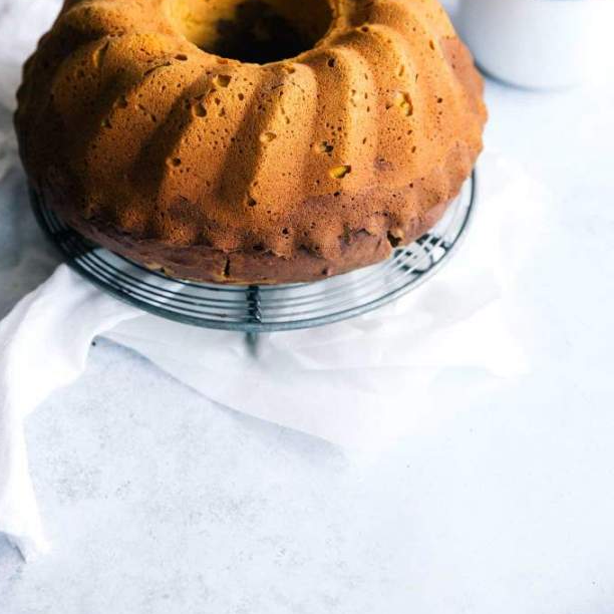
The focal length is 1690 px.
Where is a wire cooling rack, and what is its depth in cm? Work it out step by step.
Pixel: (261, 297)
Edges: (69, 265), (449, 255)
Size in the image = √((449 - 69)² + (265 - 255)²) = 380 px
True size ≈ 19.8 cm
Distance = focal length × true size / size in the image = 1690 × 19.8 / 380 = 88.1 cm
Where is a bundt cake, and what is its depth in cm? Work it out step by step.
Pixel: (249, 101)
Edges: (18, 104), (480, 97)
Size in the image = √((480 - 18)² + (104 - 97)²) = 462 px
True size ≈ 23.2 cm
Distance = focal length × true size / size in the image = 1690 × 23.2 / 462 = 84.9 cm
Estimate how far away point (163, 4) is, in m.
0.90
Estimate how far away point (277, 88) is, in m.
0.83
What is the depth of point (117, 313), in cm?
87.0
